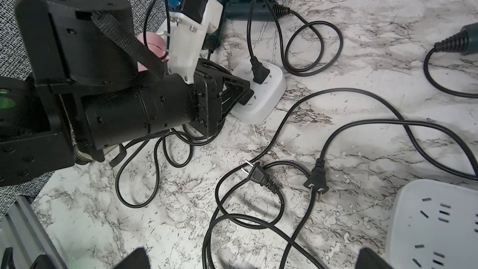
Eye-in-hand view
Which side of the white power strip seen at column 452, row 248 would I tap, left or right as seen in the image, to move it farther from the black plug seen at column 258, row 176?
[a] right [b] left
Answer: b
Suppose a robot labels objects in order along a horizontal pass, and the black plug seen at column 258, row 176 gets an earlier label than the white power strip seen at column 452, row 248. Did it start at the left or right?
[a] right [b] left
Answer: b
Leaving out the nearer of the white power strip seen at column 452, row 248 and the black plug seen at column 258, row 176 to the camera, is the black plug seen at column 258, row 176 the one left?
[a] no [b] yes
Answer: b
